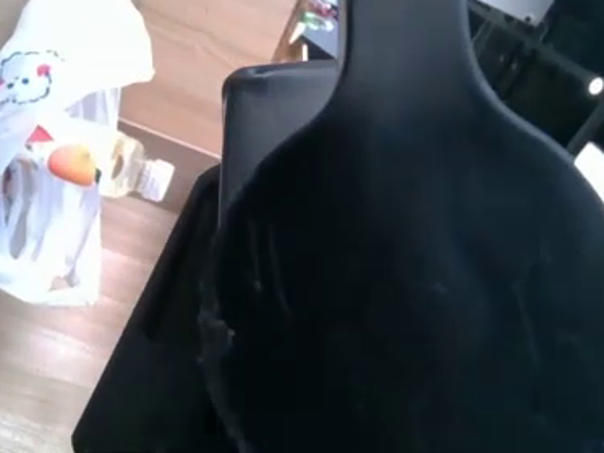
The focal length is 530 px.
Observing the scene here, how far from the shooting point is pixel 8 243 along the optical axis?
1.783ft

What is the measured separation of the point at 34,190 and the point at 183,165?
35.4cm

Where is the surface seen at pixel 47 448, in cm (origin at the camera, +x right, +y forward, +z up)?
(-25.7, 52.5, -22.5)

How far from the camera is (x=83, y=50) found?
0.45 metres

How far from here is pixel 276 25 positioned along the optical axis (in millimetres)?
875

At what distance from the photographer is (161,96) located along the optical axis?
92.0cm

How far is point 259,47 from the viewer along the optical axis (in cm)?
89.1

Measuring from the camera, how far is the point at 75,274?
0.58 meters

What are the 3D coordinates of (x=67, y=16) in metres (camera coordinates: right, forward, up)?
(-0.206, 0.446, 0.185)

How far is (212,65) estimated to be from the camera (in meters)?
0.90

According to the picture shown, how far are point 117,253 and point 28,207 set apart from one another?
8.22 inches

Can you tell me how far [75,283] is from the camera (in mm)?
571

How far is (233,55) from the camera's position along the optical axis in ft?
2.94

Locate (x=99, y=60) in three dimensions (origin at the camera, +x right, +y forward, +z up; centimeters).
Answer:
(-18.1, 45.8, 14.9)
